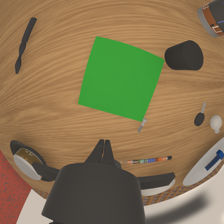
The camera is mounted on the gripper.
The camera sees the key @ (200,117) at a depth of 13.0 cm.
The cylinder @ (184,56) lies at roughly 6.8 cm from the camera.
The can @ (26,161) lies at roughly 13.3 cm from the camera.
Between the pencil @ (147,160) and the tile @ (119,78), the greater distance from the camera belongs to the pencil.
